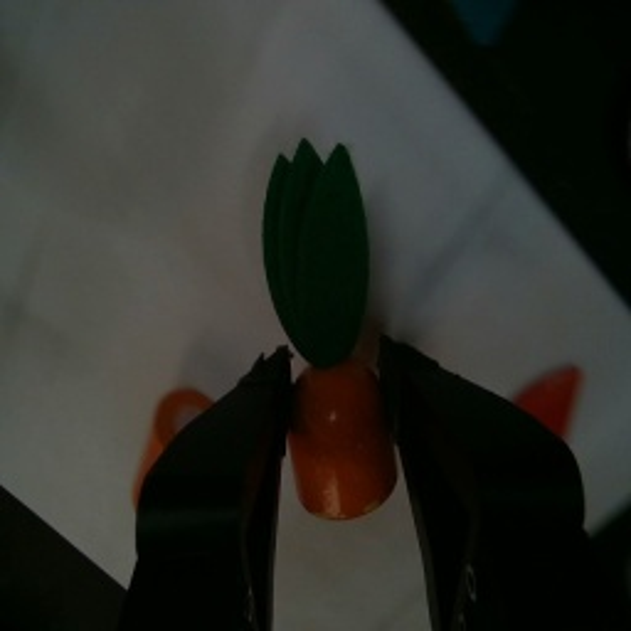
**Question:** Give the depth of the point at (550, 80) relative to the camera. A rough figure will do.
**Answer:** 14 centimetres.

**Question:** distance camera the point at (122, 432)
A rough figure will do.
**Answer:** 21 centimetres.

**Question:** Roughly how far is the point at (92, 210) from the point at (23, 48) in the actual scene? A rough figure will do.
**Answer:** 6 centimetres.

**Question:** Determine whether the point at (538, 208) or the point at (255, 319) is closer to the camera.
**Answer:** The point at (538, 208).

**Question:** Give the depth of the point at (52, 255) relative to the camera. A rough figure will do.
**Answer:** 19 centimetres.

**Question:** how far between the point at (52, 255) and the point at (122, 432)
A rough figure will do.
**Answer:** 8 centimetres.

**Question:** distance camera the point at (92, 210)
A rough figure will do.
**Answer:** 18 centimetres.

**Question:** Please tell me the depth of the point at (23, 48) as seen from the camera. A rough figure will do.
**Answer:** 17 centimetres.

